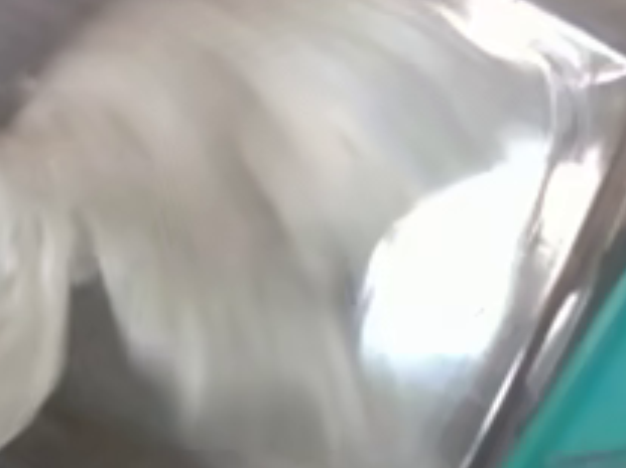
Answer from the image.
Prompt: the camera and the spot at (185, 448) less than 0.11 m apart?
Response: No

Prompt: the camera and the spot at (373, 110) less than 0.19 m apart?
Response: No

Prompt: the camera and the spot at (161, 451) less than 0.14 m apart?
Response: No

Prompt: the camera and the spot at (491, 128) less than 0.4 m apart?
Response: Yes

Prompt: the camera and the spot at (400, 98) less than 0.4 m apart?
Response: Yes

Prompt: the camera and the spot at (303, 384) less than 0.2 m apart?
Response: No

